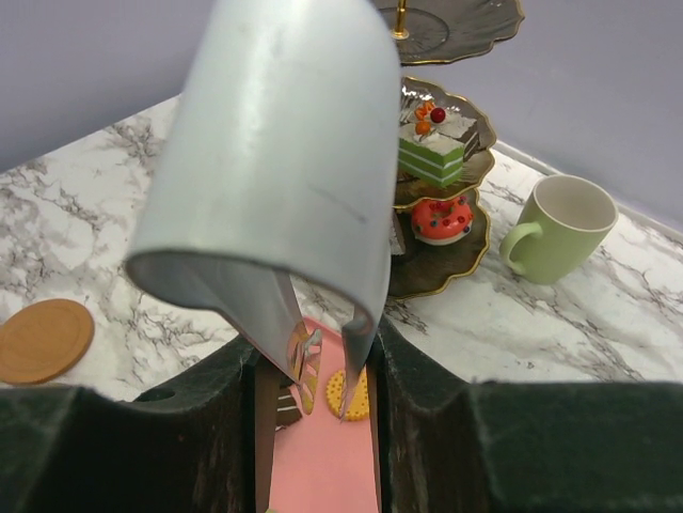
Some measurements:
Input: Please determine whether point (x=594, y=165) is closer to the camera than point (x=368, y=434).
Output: no
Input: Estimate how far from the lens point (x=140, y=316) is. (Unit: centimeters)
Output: 42.2
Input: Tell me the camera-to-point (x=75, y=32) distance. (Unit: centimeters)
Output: 56.3
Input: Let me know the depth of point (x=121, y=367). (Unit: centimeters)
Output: 38.9
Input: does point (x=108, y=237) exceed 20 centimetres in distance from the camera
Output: yes
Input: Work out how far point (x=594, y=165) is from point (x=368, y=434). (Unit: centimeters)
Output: 47.9
